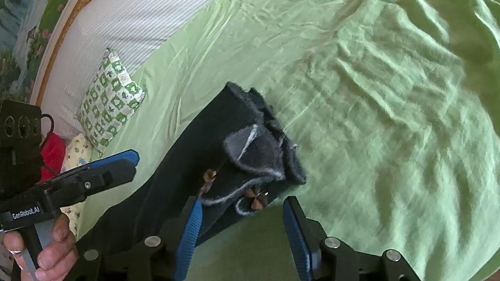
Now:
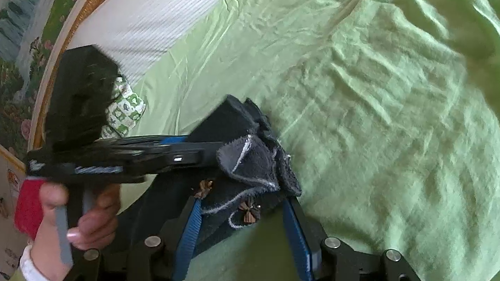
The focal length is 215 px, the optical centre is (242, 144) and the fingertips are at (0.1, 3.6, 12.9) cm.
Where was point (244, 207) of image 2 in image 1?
[251, 195]
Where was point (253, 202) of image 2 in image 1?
[260, 189]
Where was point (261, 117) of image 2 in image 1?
[265, 107]
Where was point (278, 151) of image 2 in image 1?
[284, 141]
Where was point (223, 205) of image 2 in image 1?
[228, 195]
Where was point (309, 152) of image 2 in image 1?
[317, 141]
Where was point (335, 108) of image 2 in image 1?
[341, 102]
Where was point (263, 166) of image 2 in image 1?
[269, 155]
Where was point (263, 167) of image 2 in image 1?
[270, 157]
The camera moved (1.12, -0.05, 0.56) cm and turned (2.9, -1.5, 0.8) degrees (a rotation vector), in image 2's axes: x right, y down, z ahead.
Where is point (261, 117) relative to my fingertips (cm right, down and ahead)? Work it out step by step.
Same point in image 1: (265, 107)
Lens distortion: small
Without the rotation = (265, 107) rotated by (-2.9, 1.5, -0.8) degrees = (270, 118)
Parallax in x = 270 - 261 = 9 px, too small to triangulate
Depth ≈ 16.4 cm
Right of the camera = (x - centre x) · depth / focal length = (261 - 242) · 16.4 / 215 = 1.4 cm
Down from the camera = (y - centre y) · depth / focal length = (117 - 144) · 16.4 / 215 = -2.1 cm
From the fingertips = (right, down, depth) - fingertips = (1.4, -2.1, 16.4) - (0.1, 3.6, 12.9) = (1.3, -5.7, 3.5) cm
If I closed now, would that point be between the fingertips? no
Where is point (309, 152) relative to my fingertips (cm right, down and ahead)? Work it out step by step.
Same point in image 1: (317, 141)
Lens distortion: small
Without the rotation = (317, 141) rotated by (-2.9, 1.5, -0.8) degrees = (323, 151)
Parallax in x = 323 - 309 = 14 px
Pixels from centre = 323 - 242 = 81 px
Depth = (focal length · move right - pixels from centre · move ahead) / parallax = (215 · 1.12 - 81 · 0.56) / 14 = (240.8 - 45.36) / 14 = 195.44 / 14 = 14.0 cm
Right of the camera ≈ 4.6 cm
Down from the camera ≈ 0.5 cm
From the fingertips = (right, down, depth) - fingertips = (4.6, 0.5, 14.0) - (0.1, 3.6, 12.9) = (4.5, -3.1, 1.1) cm
If I closed now, would that point be between the fingertips? no
